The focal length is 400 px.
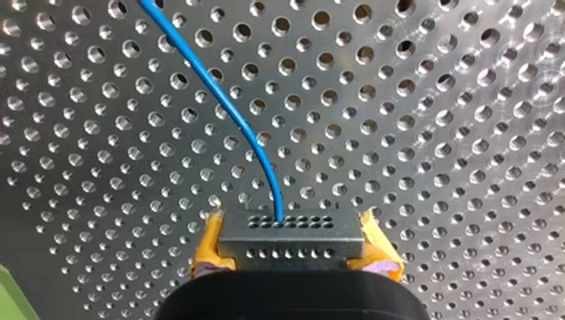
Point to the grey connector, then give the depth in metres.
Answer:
(291, 239), 0.113 metres

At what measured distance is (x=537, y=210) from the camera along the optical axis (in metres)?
0.248

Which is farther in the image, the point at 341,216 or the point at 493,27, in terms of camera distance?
the point at 493,27

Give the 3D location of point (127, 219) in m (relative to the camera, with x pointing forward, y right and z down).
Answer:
(0.274, -0.107, 0.033)

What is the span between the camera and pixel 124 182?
25.8 centimetres

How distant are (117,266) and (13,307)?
114 millimetres

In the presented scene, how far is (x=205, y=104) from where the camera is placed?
226 millimetres

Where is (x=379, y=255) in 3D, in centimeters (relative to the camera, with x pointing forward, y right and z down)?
(11.4, 2.7, 2.4)

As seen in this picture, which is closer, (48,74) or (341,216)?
(341,216)

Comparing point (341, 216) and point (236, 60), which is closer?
point (341, 216)

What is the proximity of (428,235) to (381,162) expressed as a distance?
0.065 metres

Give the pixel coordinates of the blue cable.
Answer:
(227, 100)

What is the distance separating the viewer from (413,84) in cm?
21.4

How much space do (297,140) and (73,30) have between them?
13.2cm

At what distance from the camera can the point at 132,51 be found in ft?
0.714

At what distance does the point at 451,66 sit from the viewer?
20.6 centimetres

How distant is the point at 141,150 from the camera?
0.803ft

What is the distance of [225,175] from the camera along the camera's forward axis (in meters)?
0.250

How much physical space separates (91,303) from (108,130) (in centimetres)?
16.2
